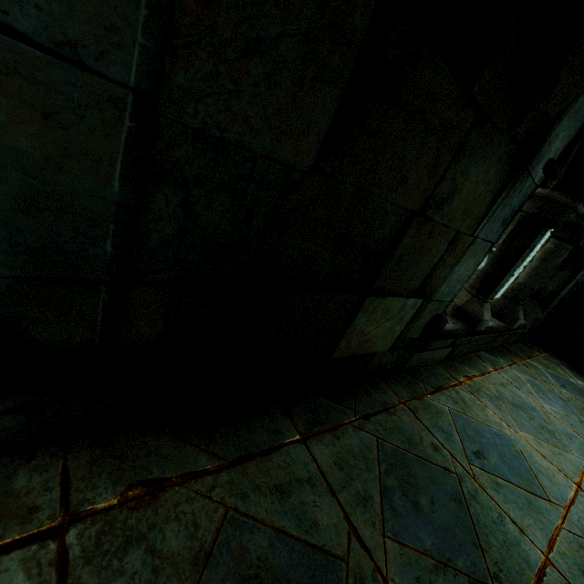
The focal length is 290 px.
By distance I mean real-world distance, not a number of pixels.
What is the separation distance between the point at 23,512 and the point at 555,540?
220 cm

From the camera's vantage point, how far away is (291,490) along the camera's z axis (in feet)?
3.70

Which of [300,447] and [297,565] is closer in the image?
[297,565]

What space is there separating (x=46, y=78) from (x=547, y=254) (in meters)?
3.92

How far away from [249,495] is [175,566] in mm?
294

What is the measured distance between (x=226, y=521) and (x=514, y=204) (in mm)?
2019

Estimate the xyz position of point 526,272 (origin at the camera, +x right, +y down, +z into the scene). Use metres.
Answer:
(2.51, -0.21, 3.14)

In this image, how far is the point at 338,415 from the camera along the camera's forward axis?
157 cm

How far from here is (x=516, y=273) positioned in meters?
17.2

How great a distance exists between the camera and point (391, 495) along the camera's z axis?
1282mm

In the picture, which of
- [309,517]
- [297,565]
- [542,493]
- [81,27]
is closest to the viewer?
[81,27]

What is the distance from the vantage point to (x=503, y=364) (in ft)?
10.6

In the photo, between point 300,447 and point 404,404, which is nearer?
point 300,447

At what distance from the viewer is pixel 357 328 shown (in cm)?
153

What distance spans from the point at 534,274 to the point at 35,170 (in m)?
3.93

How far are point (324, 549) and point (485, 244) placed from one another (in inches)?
67.8

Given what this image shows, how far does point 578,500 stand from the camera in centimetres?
176

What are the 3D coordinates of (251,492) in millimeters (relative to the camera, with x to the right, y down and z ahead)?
(-148, 730, 1064)

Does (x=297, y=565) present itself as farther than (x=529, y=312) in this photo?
No

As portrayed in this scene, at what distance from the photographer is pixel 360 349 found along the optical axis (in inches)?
66.6

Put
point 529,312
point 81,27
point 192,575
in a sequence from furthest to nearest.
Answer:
point 529,312
point 192,575
point 81,27

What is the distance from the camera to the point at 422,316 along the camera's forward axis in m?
1.86

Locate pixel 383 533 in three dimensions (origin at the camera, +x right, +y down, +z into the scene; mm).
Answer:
(354, 931, 1127)
